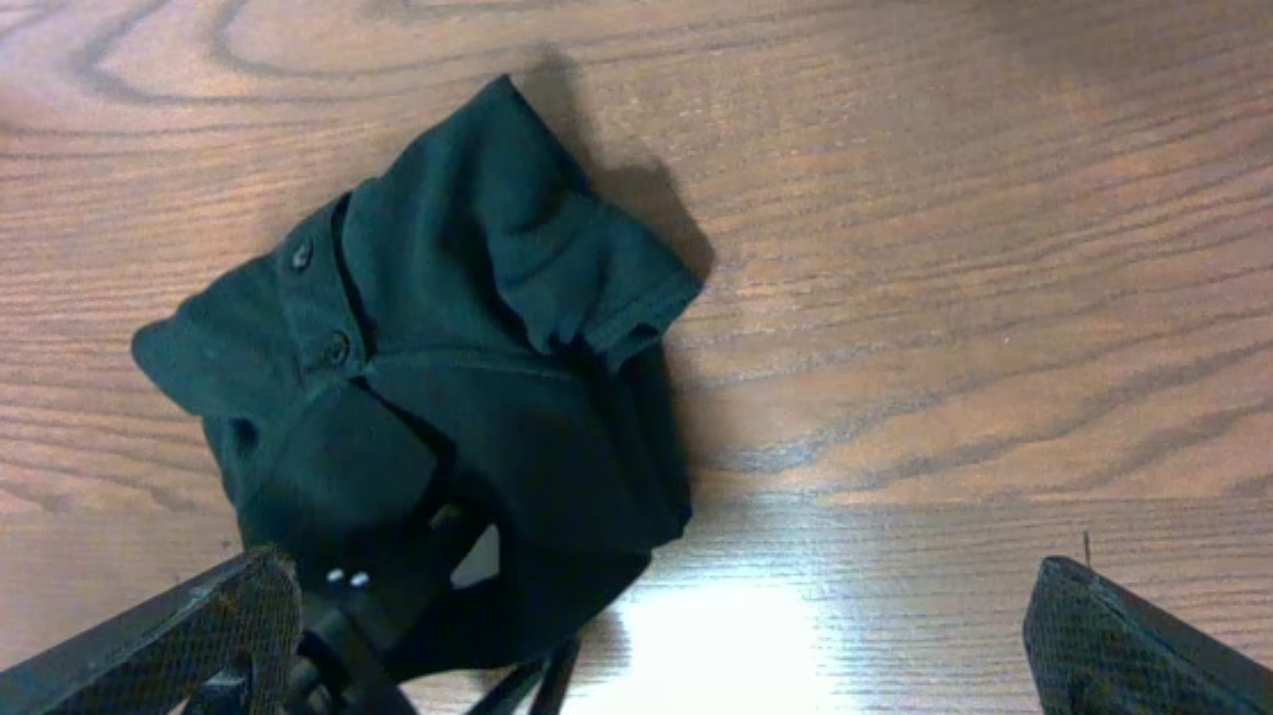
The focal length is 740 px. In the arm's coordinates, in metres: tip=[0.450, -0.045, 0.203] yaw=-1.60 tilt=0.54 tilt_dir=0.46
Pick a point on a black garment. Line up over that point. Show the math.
Black garment: pixel (412, 364)
Going straight down, the gripper lands at: (806, 447)
Offset right in the picture ≈ -0.147 m
Offset up in the picture ≈ 0.032 m
Picture right, in the arm's axes = (cos(yaw), sin(yaw)) = (cos(-1.60), sin(-1.60)) = (-0.029, -1.000)
Picture up, in the arm's axes = (-sin(yaw), cos(yaw)) = (1.000, -0.029)
Move = offset right · picture right + offset up · picture up = -0.147 · (-0.029, -1.000) + 0.032 · (1.000, -0.029) = (0.036, 0.146) m
Target = tip + move = (0.450, -0.045) + (0.036, 0.146) = (0.486, 0.101) m
Distance to move = √(0.036² + 0.146²) = 0.150 m
Lined up before moving (within 0.02 m)? 0.150 ≥ 0.02, so no
